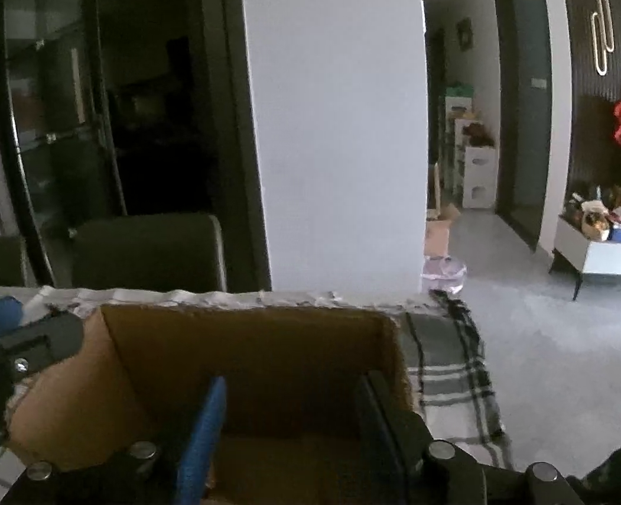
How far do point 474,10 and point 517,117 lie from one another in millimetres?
1320

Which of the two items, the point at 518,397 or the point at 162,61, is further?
the point at 162,61

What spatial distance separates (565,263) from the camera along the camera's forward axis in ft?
6.169

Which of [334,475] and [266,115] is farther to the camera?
[266,115]

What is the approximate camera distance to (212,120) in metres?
1.374

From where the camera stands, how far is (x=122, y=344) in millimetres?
272

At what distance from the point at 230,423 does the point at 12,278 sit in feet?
2.497

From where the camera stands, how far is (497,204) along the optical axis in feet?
10.159

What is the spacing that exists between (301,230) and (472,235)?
181.4 centimetres

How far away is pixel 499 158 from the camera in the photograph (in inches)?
115.24

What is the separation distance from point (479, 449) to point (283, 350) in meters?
0.210

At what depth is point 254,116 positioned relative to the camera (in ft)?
3.896

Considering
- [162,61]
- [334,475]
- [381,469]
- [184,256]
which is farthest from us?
[162,61]

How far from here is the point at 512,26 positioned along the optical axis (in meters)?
2.328

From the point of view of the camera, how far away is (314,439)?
29.5 cm

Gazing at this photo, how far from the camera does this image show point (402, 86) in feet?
3.619

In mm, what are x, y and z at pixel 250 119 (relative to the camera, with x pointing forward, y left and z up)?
(1192, 201, 461)

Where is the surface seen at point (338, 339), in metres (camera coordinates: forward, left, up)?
(0.247, -0.020, -0.059)

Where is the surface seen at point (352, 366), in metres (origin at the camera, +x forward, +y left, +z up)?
(0.255, -0.031, -0.083)

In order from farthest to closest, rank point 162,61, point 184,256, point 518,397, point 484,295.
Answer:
point 484,295
point 162,61
point 518,397
point 184,256

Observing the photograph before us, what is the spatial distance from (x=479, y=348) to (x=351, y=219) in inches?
36.80

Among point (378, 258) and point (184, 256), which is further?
point (378, 258)

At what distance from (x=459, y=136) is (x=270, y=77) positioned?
2704 mm
